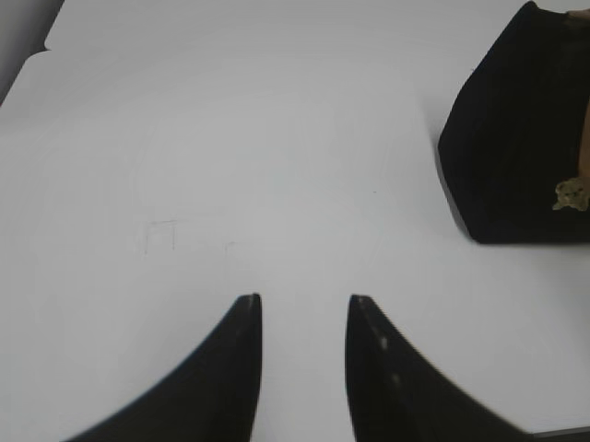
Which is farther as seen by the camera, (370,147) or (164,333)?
(370,147)

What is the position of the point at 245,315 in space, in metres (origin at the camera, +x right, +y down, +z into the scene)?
(-0.012, 0.024, 0.102)

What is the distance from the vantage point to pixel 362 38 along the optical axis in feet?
1.983

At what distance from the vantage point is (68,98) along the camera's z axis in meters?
0.511

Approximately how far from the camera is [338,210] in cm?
40.3

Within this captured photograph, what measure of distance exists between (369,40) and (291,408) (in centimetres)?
47.7

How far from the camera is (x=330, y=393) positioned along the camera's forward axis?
30.0 centimetres

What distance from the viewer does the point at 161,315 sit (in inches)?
13.13

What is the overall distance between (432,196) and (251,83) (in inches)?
9.96

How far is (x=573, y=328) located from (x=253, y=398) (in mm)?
321

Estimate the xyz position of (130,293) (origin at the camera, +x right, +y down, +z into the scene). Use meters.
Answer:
(-0.127, 0.065, 0.345)

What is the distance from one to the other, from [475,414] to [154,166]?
0.409 m

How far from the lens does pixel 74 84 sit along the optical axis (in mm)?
531

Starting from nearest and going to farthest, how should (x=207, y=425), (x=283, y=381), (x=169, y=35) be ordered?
(x=207, y=425), (x=283, y=381), (x=169, y=35)

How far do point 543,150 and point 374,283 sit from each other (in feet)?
0.519

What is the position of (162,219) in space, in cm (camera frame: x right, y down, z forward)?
(-11.7, 1.0, 39.2)

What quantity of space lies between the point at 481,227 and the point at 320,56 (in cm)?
30.9

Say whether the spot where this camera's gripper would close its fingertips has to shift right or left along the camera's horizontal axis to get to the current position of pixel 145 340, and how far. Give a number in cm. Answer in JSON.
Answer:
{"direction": "left", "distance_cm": 11.0}

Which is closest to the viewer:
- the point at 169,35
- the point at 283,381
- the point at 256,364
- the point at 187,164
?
the point at 256,364

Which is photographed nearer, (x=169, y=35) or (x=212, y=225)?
(x=212, y=225)

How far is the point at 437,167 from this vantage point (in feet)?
1.456

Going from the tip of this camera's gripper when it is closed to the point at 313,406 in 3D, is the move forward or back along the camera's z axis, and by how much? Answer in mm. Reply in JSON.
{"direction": "forward", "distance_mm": 174}

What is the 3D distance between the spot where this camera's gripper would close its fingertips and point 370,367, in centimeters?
3.1

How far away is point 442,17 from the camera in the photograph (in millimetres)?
642

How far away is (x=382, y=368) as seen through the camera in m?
0.084

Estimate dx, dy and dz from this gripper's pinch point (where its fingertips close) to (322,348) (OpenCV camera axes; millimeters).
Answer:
(15, 66, 199)
